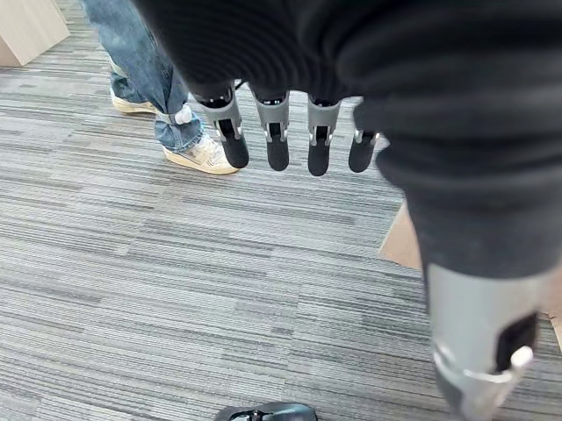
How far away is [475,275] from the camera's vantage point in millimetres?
68

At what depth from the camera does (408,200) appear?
7.1 cm

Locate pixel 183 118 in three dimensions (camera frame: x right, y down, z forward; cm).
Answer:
(-27.8, -28.9, 73.8)

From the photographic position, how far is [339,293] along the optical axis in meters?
0.581

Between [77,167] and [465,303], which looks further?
[77,167]

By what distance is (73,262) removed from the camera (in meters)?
0.643

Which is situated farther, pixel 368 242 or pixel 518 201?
pixel 368 242

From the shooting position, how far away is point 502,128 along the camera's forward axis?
5.0 cm

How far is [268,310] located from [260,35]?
54.2 cm

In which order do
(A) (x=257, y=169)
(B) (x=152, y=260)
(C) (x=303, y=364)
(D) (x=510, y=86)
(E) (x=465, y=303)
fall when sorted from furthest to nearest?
1. (A) (x=257, y=169)
2. (B) (x=152, y=260)
3. (C) (x=303, y=364)
4. (E) (x=465, y=303)
5. (D) (x=510, y=86)

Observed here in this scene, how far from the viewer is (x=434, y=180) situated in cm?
6.1

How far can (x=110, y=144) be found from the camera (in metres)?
0.895

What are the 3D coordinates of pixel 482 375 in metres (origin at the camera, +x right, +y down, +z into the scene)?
(0.057, 0.044, 0.080)

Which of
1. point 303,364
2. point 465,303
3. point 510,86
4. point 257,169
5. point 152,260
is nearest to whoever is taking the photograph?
point 510,86

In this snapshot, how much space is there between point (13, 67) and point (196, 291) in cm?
146.3

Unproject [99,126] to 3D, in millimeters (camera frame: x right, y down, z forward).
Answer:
(-646, -344, 947)

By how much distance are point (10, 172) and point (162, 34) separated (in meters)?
1.113

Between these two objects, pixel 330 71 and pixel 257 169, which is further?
pixel 257 169

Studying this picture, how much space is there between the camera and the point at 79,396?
1.598 feet

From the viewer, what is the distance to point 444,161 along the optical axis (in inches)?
2.29

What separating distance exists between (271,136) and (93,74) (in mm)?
1392

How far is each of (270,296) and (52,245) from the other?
0.557 metres

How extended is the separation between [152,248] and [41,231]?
306mm
